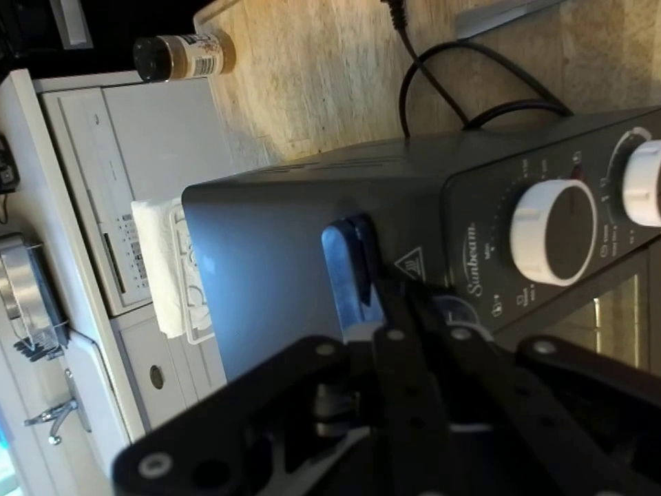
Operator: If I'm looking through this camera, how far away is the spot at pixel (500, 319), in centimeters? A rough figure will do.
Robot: From the lens, the spot at pixel (500, 319) is about 21 centimeters away.
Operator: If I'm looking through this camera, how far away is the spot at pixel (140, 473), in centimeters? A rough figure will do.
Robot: From the lens, the spot at pixel (140, 473) is about 8 centimeters away.
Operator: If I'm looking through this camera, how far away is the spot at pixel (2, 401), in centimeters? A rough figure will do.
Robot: From the lens, the spot at pixel (2, 401) is about 161 centimeters away.
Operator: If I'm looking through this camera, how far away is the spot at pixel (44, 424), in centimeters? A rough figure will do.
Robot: From the lens, the spot at pixel (44, 424) is about 168 centimeters away.
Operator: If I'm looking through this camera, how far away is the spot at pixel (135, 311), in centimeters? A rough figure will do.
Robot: From the lens, the spot at pixel (135, 311) is about 134 centimeters away.
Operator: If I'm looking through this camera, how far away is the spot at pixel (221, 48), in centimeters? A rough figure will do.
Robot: From the lens, the spot at pixel (221, 48) is about 53 centimeters away.
